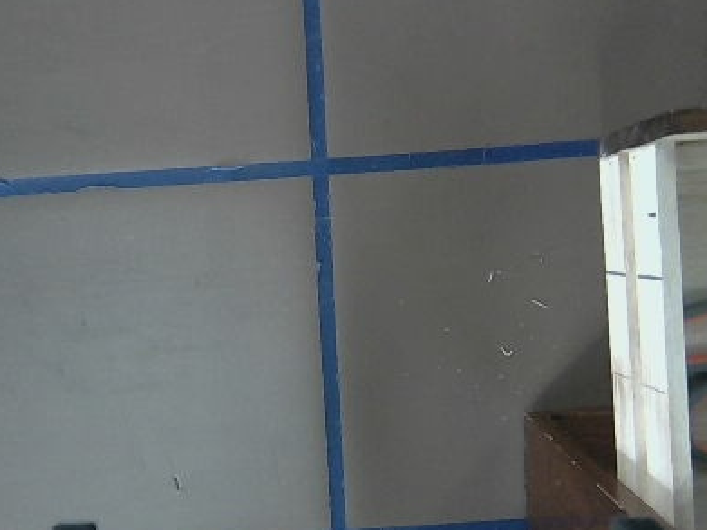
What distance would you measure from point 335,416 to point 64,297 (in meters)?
0.182

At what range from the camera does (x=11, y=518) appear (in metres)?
0.515

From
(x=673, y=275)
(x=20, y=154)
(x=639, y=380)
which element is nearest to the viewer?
(x=673, y=275)

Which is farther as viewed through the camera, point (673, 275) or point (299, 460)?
point (299, 460)

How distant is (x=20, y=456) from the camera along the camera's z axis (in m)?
0.511

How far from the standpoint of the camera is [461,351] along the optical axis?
0.523 metres

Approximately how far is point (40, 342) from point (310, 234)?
0.178 m

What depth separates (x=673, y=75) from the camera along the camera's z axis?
1.683 feet

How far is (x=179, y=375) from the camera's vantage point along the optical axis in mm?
512

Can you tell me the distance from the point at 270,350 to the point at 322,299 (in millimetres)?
45

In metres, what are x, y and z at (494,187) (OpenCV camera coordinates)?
(0.083, -0.046, 0.513)

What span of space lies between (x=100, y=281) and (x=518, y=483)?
0.289m

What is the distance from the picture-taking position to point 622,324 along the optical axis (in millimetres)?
397

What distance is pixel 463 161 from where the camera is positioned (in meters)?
0.510

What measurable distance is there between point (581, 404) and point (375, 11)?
0.267 metres

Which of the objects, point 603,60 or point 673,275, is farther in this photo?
point 603,60

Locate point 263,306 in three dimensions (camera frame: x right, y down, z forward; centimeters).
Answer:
(-5.5, 2.5, 51.1)

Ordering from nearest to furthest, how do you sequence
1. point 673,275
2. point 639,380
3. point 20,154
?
1. point 673,275
2. point 639,380
3. point 20,154

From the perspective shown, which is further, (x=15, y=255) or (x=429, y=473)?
(x=429, y=473)

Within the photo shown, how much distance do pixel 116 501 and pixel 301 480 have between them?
118mm

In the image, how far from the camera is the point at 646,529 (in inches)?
5.14

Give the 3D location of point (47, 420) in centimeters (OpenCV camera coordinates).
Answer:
(-19.0, 9.7, 50.9)

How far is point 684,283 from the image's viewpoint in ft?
1.338
